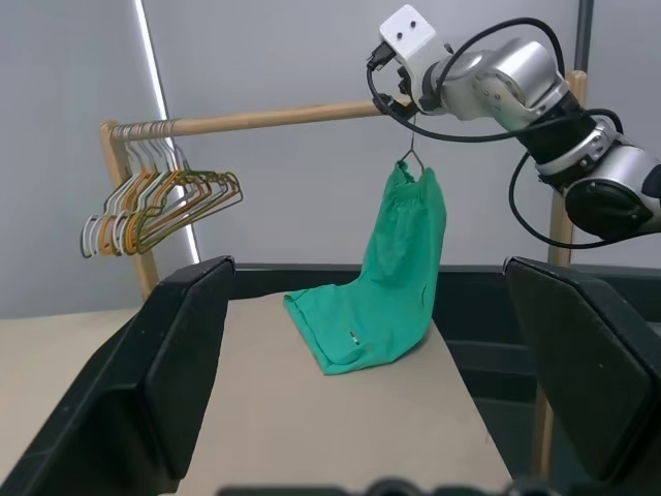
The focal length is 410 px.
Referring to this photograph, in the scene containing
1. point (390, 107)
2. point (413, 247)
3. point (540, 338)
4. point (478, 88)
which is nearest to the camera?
point (540, 338)

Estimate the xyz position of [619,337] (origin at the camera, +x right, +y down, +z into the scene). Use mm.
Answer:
(47, 14, 65)

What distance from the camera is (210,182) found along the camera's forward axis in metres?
0.781

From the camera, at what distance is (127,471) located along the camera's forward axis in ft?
0.206

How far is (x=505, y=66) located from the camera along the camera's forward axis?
1.107ft

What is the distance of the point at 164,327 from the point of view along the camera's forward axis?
6.7 centimetres

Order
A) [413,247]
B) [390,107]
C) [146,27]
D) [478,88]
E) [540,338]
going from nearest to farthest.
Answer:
[540,338] < [478,88] < [390,107] < [413,247] < [146,27]

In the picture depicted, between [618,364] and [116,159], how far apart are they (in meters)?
0.772

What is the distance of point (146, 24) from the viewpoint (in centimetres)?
125.9

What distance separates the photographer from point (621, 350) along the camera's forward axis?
6.4 centimetres

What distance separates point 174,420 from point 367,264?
0.640m

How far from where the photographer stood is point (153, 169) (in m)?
0.705

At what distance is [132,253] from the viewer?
0.627 meters

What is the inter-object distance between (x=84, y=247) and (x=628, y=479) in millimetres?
702

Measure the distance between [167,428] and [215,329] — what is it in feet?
0.088

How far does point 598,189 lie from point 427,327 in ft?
0.851

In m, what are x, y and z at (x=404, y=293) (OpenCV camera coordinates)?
(0.117, 0.067, 0.631)

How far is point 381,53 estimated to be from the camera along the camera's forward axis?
0.433m

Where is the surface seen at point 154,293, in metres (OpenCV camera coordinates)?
(-0.032, 0.008, 0.076)

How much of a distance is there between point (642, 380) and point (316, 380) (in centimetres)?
44.7

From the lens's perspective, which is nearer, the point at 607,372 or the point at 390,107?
the point at 607,372

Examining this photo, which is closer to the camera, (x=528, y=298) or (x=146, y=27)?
(x=528, y=298)

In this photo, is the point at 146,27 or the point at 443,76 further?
the point at 146,27
